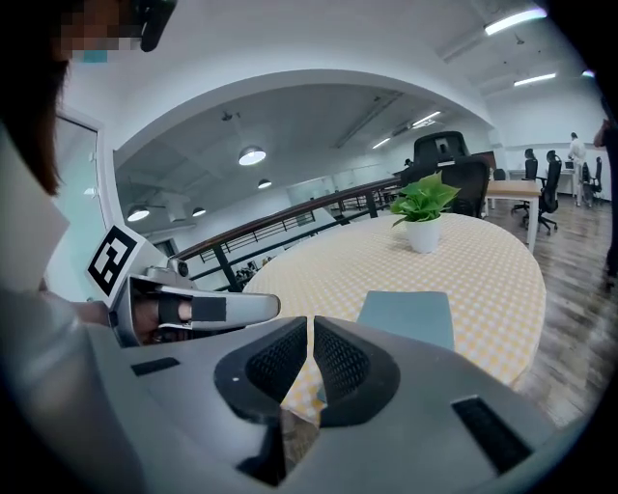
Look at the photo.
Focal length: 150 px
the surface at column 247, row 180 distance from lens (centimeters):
488.6
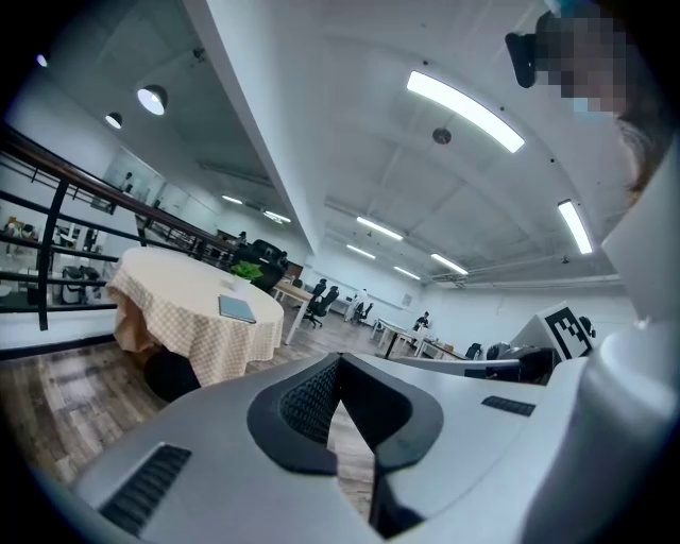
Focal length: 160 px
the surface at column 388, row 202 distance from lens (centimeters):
391.8
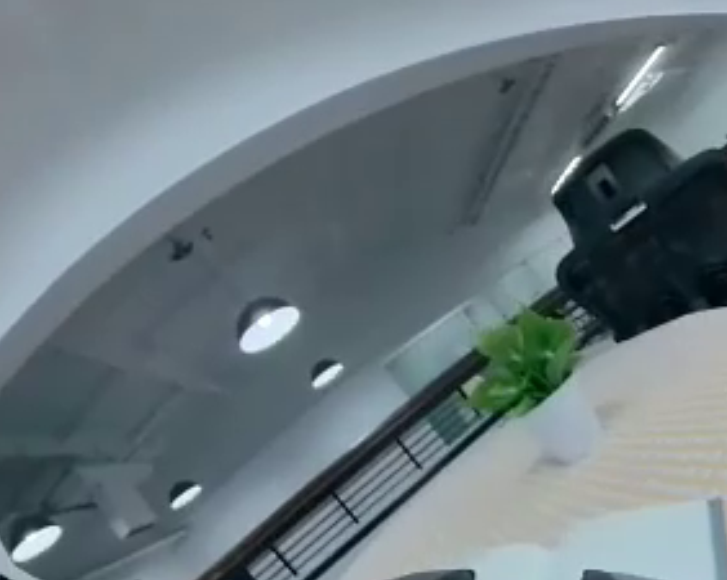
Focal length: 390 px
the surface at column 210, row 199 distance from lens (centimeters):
172.2
